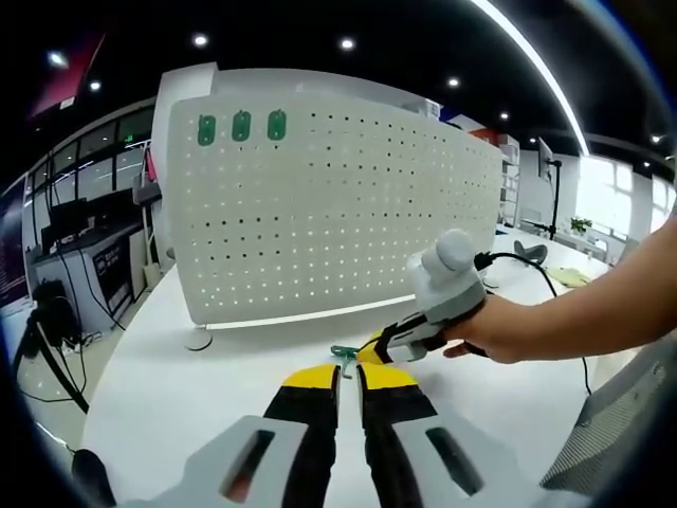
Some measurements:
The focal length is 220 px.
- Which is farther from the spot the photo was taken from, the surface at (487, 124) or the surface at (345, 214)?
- The surface at (487, 124) is the farther one.
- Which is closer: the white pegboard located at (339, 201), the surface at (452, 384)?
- The surface at (452, 384) is the nearer one.
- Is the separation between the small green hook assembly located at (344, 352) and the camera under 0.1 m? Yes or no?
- no
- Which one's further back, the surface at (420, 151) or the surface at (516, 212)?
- The surface at (516, 212) is more distant.
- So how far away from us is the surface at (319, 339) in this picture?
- Approximately 0.332 m.
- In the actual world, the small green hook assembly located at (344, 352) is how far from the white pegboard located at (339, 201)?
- Just about 0.224 m.
